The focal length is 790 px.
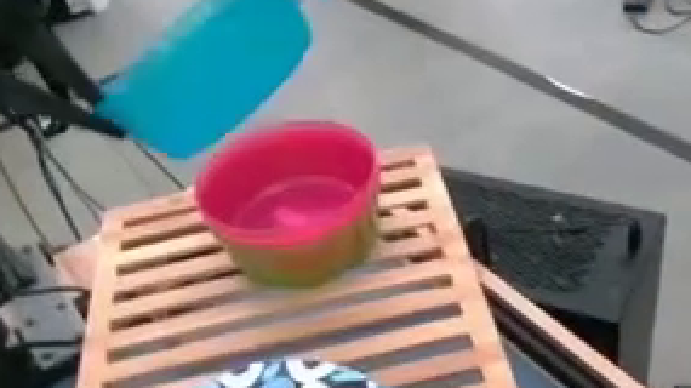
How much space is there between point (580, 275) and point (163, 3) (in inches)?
134.99

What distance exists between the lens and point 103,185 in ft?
8.778

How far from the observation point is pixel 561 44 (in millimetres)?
3195

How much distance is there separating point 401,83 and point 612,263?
2.147 meters

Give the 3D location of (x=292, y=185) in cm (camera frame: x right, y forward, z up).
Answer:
(-3.6, 58.3, 0.5)

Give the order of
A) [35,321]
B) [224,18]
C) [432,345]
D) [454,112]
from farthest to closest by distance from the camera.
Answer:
[454,112]
[35,321]
[432,345]
[224,18]

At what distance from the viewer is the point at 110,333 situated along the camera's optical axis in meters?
0.532

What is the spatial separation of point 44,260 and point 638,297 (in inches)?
30.37

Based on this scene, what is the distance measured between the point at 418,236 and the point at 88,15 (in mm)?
3930

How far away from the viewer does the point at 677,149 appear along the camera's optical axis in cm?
247.2

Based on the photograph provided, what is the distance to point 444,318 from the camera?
0.489 meters

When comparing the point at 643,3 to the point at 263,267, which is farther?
the point at 643,3

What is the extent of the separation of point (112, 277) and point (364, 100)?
257.5cm

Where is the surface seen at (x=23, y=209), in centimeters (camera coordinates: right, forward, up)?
(-100.0, 262.9, -5.9)

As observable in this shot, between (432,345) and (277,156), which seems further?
(277,156)

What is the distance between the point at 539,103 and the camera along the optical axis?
287.2 cm

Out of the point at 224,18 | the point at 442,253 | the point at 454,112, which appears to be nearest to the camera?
the point at 224,18

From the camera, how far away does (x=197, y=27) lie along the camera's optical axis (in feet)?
1.256

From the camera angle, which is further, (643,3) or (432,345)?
(643,3)

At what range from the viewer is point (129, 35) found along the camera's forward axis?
389.7cm

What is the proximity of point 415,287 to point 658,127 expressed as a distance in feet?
7.649

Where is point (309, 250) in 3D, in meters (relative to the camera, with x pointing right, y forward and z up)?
(-0.021, 0.499, -0.036)

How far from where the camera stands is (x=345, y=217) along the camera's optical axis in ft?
1.627
